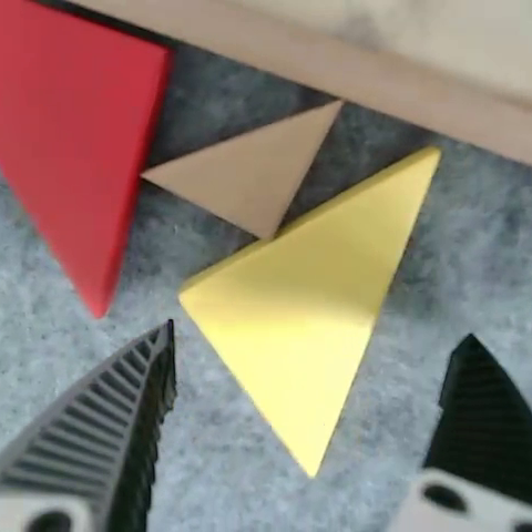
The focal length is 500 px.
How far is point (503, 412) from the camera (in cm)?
9.2
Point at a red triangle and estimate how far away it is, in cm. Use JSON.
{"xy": [48, 122], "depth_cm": 12.0}
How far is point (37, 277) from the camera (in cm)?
15.0
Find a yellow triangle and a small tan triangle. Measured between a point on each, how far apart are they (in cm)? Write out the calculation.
Yellow triangle: pixel (308, 294), depth ≈ 13.0 cm
Small tan triangle: pixel (247, 177), depth ≈ 12.1 cm
Offset across the image ≈ 3.3 cm
Depth offset = 13.0 − 12.1 = 0.9 cm
Total distance = √(offset across the image² + depth offset²) = √(3.3² + 0.9²) = 3.4 cm
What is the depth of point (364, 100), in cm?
11.0
